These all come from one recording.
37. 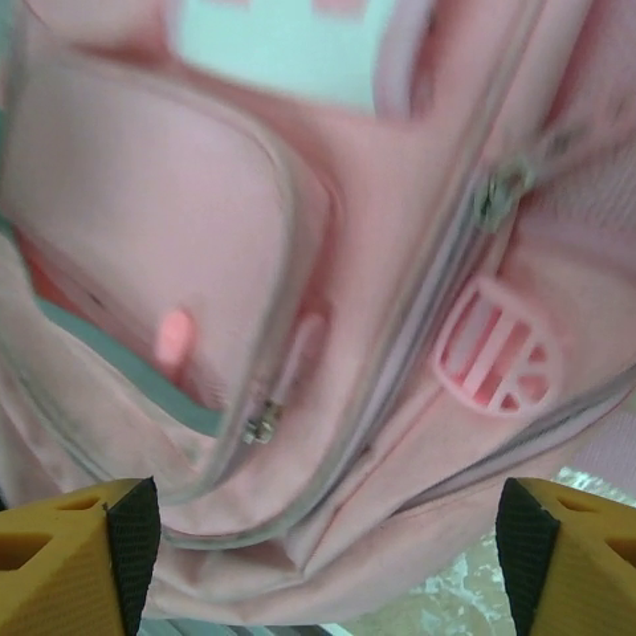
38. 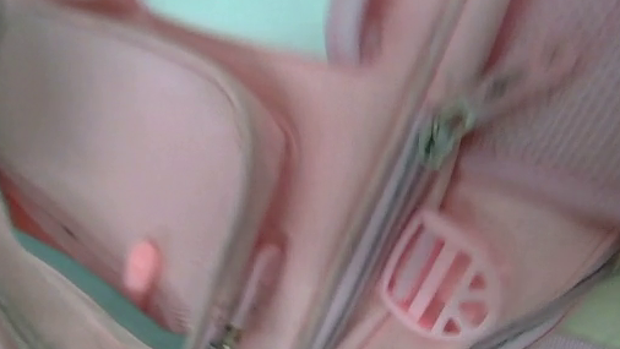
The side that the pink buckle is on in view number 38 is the right.
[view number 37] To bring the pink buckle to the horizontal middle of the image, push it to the left.
